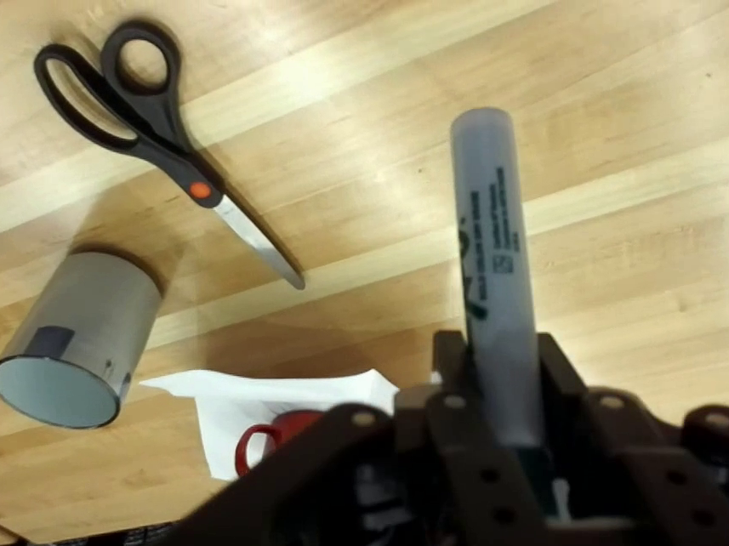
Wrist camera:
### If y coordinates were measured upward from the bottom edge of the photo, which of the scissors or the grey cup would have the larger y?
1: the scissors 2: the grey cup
1: the scissors

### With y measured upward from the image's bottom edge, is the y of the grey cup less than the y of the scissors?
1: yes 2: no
1: yes

